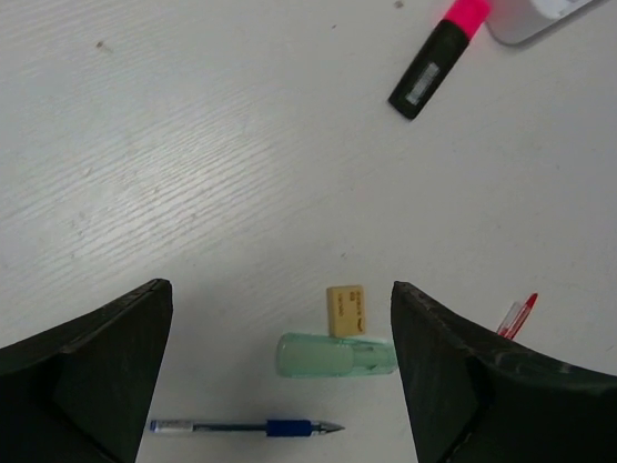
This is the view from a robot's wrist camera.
depth to the pink-capped highlighter at (x=440, y=54): 313 millimetres.
the blue pen at (x=248, y=426) ↔ the pink-capped highlighter at (x=440, y=54) distance: 285 millimetres.
pixel (x=140, y=39) depth (from camera): 267 millimetres.
distant one of pixel (x=420, y=224), the blue pen at (x=248, y=426): Pixel (x=420, y=224).
straight-line distance the tan eraser at (x=345, y=309) to the green capsule at (x=336, y=355): 31 millimetres.
farther from camera (the tan eraser at (x=345, y=309) vs pixel (x=609, y=215)): Pixel (x=609, y=215).
the green capsule at (x=336, y=355) z distance from camera: 284 millimetres.
